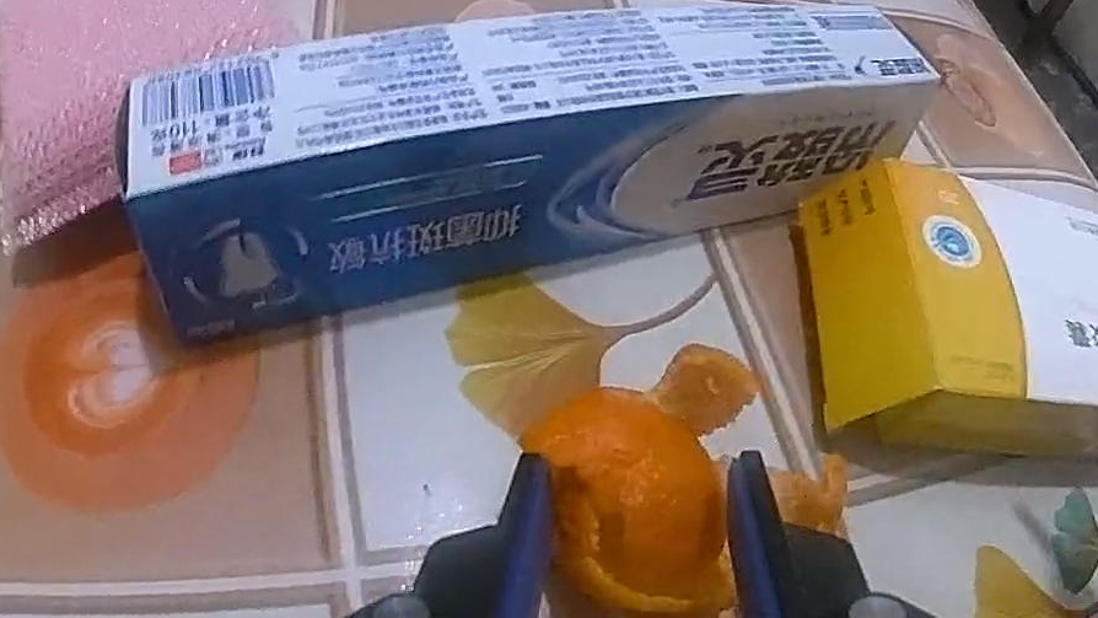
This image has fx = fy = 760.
the yellow box seen at column 979, row 313 range from camera	16.3cm.
the blue box seen at column 330, row 175 grip opening	5.7cm.
distance between the yellow box seen at column 979, row 313 and the blue box seen at column 330, row 175	14.1cm.
the orange seen at column 638, row 496 camera distance	11.9cm.
